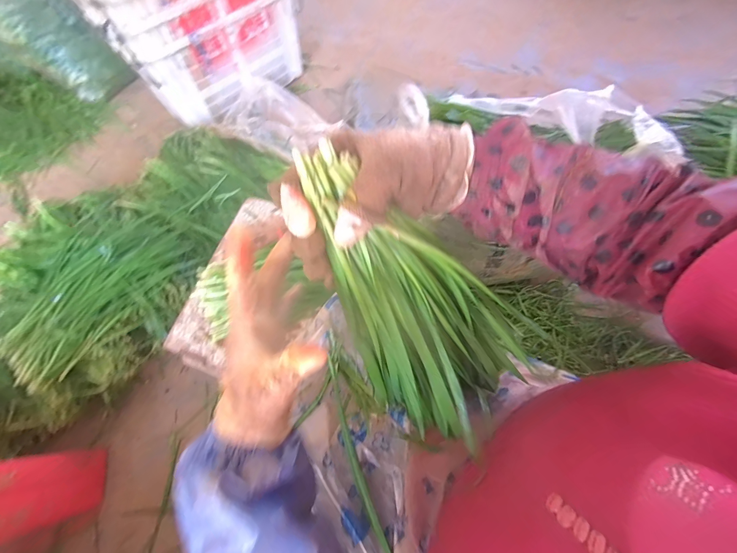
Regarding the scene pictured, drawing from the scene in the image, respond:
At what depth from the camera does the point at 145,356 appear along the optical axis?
2.741ft

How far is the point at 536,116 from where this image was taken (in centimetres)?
79.3

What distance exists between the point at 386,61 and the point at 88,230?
130.1 centimetres

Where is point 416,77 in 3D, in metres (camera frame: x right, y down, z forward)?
(0.213, -0.876, 1.364)

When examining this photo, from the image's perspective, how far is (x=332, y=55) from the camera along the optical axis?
1429 millimetres

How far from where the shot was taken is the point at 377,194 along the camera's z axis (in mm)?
198

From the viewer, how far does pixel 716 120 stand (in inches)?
29.32

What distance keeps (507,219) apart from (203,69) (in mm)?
1267

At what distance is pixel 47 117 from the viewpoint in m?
1.221

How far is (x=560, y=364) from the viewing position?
817mm

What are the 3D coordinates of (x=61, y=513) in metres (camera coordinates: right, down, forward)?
(-0.679, 0.525, 0.685)

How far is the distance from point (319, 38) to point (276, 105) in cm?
51.4

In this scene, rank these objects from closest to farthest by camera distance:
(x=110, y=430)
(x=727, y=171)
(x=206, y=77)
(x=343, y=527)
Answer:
(x=343, y=527) → (x=727, y=171) → (x=110, y=430) → (x=206, y=77)

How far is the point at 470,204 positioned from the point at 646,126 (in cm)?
61.6

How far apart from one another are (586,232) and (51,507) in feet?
3.577

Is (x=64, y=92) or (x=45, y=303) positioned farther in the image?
(x=64, y=92)

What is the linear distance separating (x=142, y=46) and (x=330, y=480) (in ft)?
4.086

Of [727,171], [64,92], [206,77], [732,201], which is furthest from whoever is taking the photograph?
[64,92]

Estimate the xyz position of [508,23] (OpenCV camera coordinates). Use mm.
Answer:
(708, -1280, 1566)

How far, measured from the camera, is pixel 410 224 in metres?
0.247

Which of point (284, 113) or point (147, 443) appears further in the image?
point (284, 113)

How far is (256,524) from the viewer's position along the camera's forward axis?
20.8 cm

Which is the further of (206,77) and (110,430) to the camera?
(206,77)
